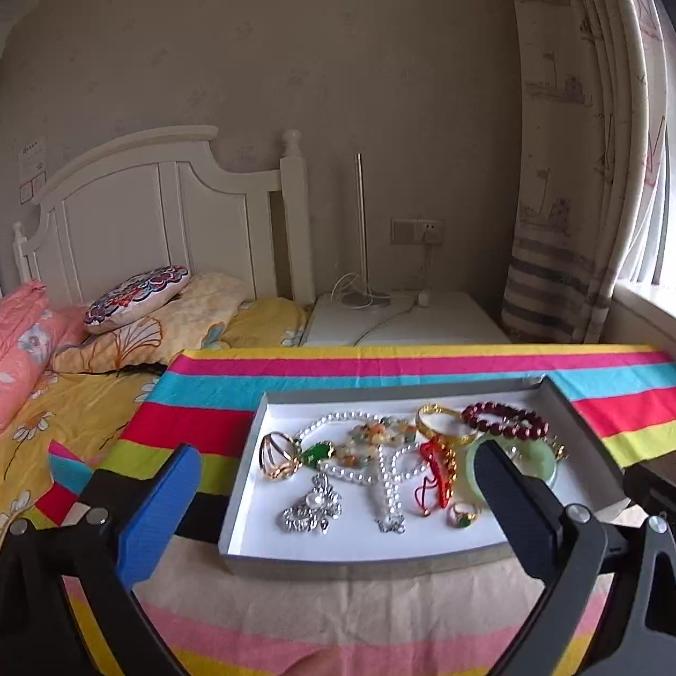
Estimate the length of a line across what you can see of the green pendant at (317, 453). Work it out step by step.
True size ≈ 2.9 cm
Opposite edges: (302, 464), (332, 444)
Size in the image = √((332 − 302)² + (464 − 444)²) = 36 px
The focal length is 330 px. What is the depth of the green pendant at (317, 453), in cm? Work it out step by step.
Depth = focal length × true size ÷ size in the image = 330 × 2.9 ÷ 36 = 26.6 cm
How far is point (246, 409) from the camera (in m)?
0.33
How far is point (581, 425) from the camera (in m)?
0.23
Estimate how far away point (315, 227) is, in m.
1.03
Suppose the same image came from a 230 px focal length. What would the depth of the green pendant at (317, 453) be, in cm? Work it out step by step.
Depth = focal length × true size ÷ size in the image = 230 × 2.9 ÷ 36 = 18.5 cm
